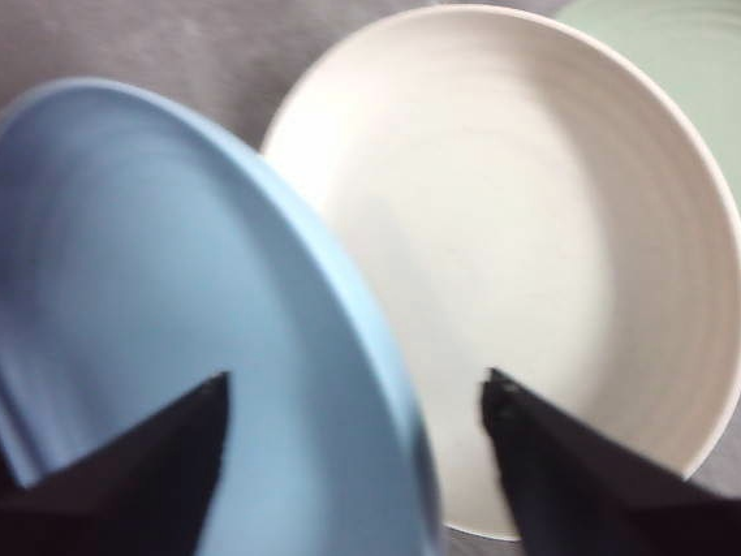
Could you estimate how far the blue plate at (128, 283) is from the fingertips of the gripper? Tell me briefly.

Roughly 4 inches.

